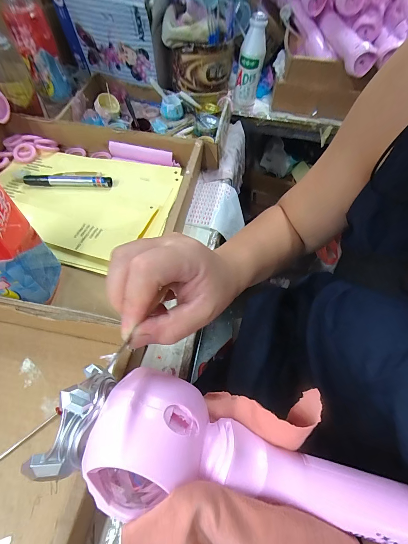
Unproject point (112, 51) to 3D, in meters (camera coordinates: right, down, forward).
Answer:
(-0.175, -0.421, 0.530)

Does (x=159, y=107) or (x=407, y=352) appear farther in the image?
(x=159, y=107)

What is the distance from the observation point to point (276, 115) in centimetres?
61.5

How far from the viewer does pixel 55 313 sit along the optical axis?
0.267 metres

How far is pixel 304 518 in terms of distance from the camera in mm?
156

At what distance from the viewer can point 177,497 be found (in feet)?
0.447

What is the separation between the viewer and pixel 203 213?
43.8cm

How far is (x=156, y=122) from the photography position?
56.4 centimetres

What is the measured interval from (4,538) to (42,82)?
623mm

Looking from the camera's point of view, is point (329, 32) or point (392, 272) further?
point (329, 32)

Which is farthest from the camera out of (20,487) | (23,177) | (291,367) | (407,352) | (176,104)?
(176,104)

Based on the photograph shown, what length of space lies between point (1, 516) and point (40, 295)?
0.203m

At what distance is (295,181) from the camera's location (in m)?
0.912

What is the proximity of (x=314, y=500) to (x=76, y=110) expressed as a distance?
0.640 metres

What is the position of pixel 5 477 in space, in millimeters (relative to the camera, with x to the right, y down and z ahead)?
(-179, 185, 226)

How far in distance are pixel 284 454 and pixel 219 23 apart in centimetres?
67.5

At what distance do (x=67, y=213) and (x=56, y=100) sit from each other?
261mm

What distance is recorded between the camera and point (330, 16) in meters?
0.590

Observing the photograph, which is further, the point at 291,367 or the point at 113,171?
the point at 113,171

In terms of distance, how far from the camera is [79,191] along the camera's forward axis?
0.438 m

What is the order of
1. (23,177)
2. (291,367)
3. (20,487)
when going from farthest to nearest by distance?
(23,177) → (291,367) → (20,487)

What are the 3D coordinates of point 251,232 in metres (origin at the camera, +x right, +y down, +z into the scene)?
(0.055, -0.044, 0.311)

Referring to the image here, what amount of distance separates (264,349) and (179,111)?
0.507 metres
